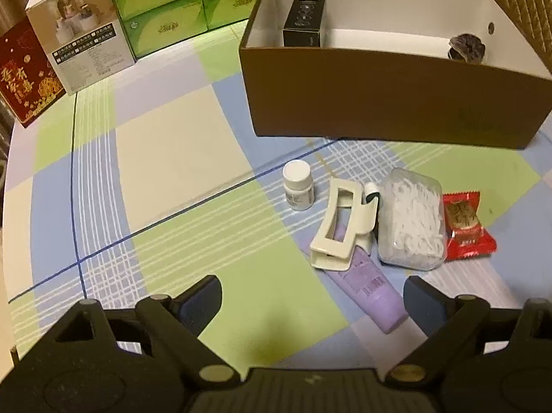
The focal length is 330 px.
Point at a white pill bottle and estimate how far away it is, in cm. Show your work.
Position in the image: (298, 185)
Endpoints: (284, 188), (313, 181)
Size in the image = √((313 - 284)² + (188 - 181)²) = 30 px
Actual size ≈ 2.6 cm
Depth = focal length · actual size / size in the image = 330 · 2.6 / 30 = 28.6 cm
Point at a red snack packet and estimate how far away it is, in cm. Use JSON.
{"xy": [467, 224], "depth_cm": 27.0}
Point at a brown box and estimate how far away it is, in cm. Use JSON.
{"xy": [399, 97], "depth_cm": 29.9}
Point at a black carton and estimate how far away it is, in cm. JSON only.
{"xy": [304, 19], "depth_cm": 35.3}
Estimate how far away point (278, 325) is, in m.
0.254
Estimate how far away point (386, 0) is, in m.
0.422
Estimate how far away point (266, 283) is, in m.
0.274
